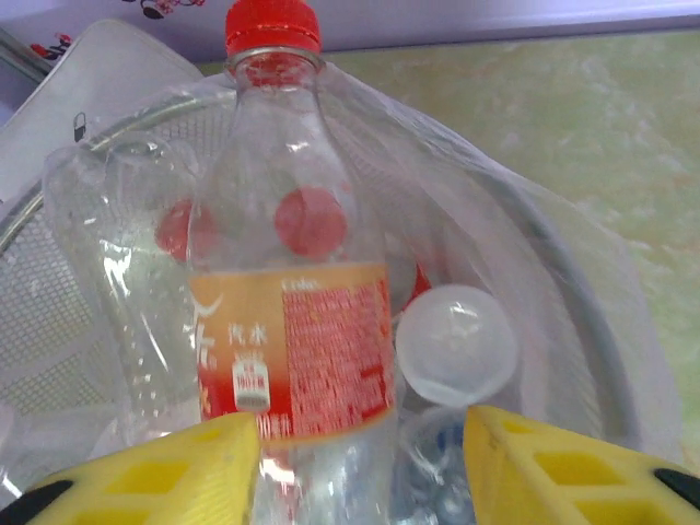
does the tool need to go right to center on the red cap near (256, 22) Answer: no
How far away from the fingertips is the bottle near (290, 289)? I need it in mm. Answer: around 39 millimetres
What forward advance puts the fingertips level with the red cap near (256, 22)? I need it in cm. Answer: around 7.7 centimetres
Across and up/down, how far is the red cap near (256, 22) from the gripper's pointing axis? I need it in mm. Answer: 31 millimetres to the left, 85 millimetres up
